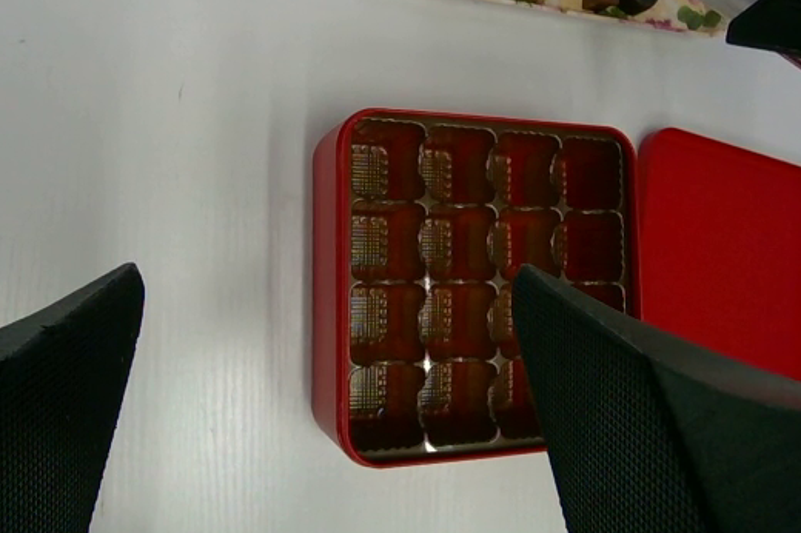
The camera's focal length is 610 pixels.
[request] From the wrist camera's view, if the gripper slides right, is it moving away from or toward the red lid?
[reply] Toward.
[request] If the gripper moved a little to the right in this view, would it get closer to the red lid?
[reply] Yes.
